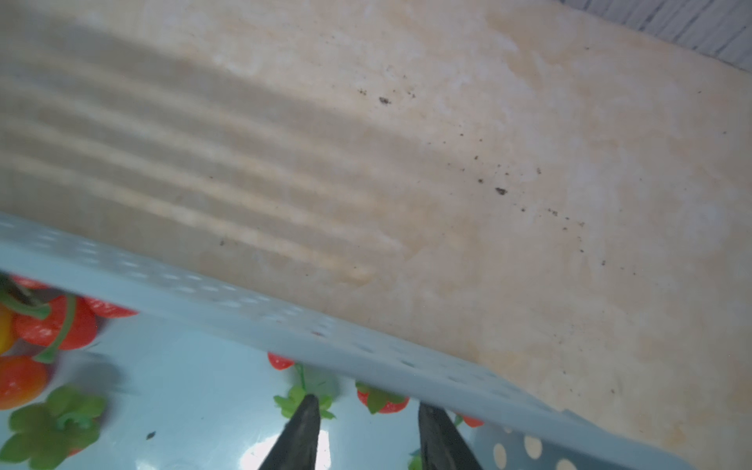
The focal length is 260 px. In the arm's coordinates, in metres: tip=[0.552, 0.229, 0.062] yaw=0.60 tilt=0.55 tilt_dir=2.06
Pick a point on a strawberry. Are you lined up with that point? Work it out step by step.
Strawberry: pixel (382, 402)
Going straight down, the gripper lands at: (368, 357)
Error right in the picture ≈ 0.007 m
Error up in the picture ≈ -0.017 m
Picture right, in the arm's axes = (cos(yaw), sin(yaw)) = (cos(0.60), sin(0.60)) = (0.825, 0.565)
Picture up, in the arm's axes = (-sin(yaw), cos(yaw)) = (-0.565, 0.825)
Move = error right × picture right + error up × picture up = 0.007 × (0.825, 0.565) + (-0.017) × (-0.565, 0.825) = (0.015, -0.010) m
Target = tip + move = (0.552, 0.229) + (0.015, -0.010) = (0.567, 0.219) m
Distance to move = √(0.015² + (-0.010)²) = 0.018 m
Lined up (within 0.02 m)? 0.018 < 0.02, so yes
